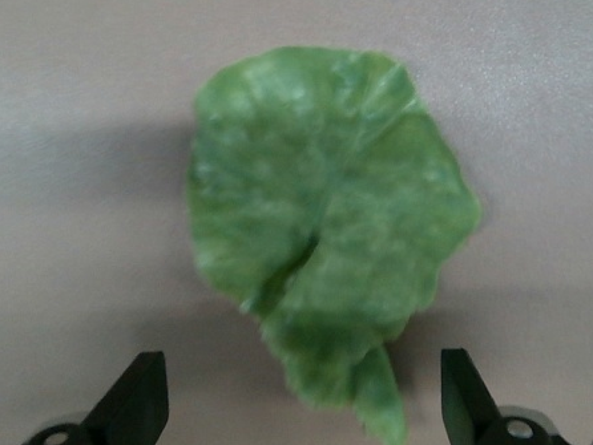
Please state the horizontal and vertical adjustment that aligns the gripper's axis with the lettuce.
0.6 cm right, 3.4 cm up
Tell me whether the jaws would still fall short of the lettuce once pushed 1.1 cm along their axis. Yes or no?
Yes
